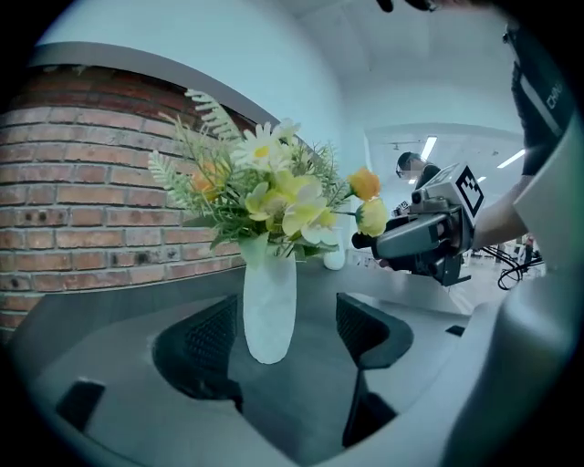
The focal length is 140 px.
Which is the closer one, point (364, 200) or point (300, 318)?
point (364, 200)

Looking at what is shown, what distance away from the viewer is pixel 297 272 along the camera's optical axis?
601 mm

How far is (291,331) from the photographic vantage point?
0.187m

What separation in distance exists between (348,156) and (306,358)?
1.663 metres

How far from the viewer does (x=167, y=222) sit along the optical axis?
35.5 cm

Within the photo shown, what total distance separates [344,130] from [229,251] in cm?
171.5

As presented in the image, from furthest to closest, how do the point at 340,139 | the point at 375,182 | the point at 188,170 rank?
1. the point at 340,139
2. the point at 188,170
3. the point at 375,182

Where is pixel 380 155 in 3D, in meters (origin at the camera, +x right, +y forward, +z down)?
(2.398, 3.016, -2.028)

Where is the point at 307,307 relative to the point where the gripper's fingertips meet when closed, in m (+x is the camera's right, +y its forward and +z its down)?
(0.034, 0.226, 0.150)

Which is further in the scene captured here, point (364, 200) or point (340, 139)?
point (340, 139)

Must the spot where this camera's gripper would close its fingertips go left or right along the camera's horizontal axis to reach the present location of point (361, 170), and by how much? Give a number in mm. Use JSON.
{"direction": "right", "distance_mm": 67}

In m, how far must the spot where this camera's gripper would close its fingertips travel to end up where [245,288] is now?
0.083

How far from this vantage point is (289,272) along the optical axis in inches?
6.66

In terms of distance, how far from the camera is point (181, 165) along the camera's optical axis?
1.204ft

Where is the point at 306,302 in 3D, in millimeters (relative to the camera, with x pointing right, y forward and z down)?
(43, 363, 202)

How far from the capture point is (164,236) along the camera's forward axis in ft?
1.150

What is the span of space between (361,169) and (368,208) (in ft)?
0.142

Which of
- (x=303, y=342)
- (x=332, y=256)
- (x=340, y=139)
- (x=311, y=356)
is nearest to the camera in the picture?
(x=311, y=356)

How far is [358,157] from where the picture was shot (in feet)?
4.242

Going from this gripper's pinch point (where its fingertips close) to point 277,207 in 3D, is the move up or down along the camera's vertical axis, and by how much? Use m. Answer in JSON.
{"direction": "up", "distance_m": 0.072}

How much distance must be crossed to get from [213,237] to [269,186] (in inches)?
19.12

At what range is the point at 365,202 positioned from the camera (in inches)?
5.14

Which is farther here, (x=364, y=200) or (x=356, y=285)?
(x=356, y=285)

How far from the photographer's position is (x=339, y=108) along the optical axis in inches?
47.76

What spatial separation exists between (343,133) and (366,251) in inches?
51.07

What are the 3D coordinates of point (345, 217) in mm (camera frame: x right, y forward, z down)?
(590, 1432, -150)

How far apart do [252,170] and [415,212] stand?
24.0 cm
